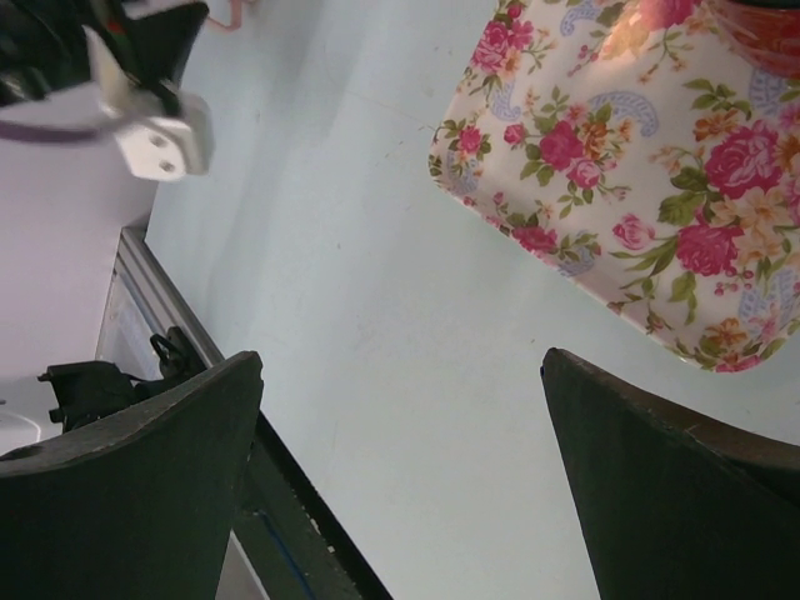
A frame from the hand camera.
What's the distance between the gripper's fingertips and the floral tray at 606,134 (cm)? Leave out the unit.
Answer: 18.0
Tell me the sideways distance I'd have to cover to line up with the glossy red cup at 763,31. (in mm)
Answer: 119 to the right
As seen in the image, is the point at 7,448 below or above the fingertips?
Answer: below
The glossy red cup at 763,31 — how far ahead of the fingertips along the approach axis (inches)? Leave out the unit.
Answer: 3.5
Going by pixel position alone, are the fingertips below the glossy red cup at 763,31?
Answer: yes
